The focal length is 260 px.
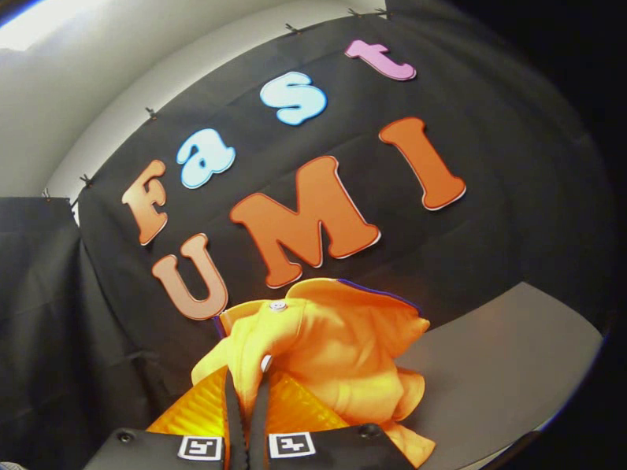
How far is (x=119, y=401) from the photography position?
63.8 cm

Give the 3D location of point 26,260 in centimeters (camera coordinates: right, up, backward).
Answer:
(-128.1, -8.8, -61.5)

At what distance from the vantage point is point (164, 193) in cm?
95.5

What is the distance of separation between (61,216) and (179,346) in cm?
112.6

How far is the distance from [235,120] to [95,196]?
0.999 meters

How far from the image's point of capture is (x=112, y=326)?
2.766 ft

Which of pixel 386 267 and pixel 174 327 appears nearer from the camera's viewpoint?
pixel 386 267

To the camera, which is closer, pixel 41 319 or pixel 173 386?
pixel 41 319

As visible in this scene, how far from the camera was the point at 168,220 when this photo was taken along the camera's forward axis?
92.8 centimetres

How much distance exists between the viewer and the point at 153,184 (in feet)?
3.199

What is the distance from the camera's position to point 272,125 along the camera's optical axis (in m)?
0.858

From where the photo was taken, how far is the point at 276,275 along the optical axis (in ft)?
2.603

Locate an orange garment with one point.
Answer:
[343, 354]

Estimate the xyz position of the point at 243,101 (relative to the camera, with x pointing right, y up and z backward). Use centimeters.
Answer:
(-24.3, 64.1, -90.4)

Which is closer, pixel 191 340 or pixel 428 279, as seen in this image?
pixel 428 279

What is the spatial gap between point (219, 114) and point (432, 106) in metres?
0.832

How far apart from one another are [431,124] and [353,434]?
3.018 feet

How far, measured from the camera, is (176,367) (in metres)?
0.879
